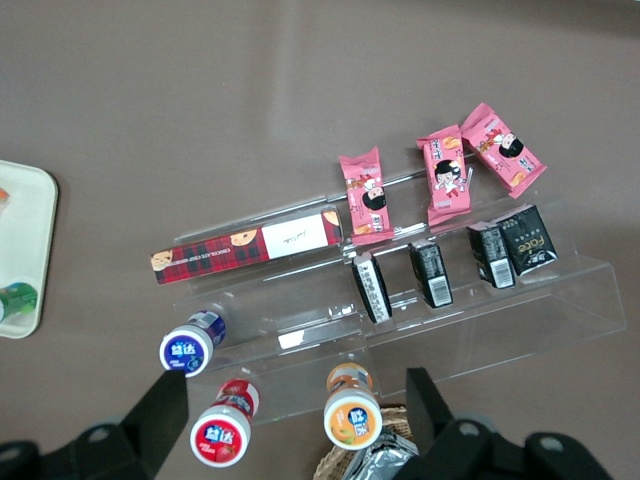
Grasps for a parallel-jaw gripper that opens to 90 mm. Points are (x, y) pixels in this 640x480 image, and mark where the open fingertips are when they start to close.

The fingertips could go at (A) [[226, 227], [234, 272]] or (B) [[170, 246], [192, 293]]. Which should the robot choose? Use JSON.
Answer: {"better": "A", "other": "off_balance"}

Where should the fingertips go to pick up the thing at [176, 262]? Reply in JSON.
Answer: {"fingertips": [[244, 220], [257, 269]]}

